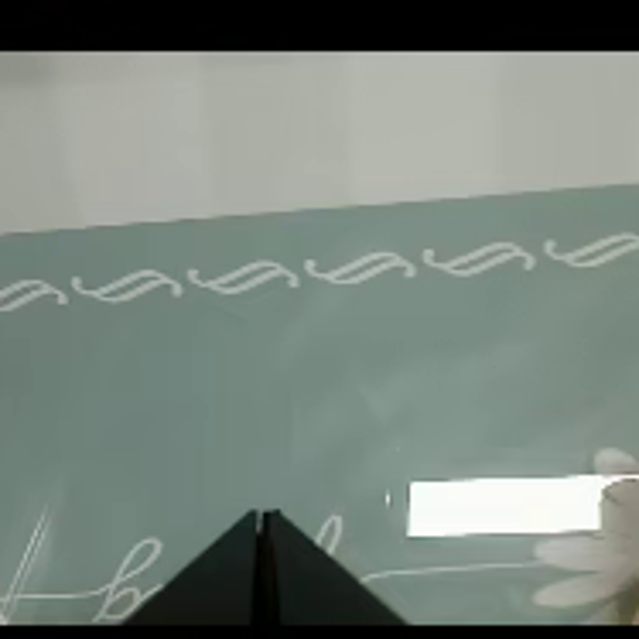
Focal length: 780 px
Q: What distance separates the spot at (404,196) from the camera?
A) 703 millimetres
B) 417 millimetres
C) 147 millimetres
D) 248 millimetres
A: D
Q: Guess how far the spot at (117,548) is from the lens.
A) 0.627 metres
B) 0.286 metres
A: B
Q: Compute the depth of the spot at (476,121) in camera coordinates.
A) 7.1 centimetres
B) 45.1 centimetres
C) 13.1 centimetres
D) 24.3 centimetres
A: D
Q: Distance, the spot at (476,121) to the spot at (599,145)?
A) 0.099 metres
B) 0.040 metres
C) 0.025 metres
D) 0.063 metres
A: B
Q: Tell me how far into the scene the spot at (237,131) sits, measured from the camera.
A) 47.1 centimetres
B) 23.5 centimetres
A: B
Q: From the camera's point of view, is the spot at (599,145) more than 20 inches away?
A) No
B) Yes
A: A
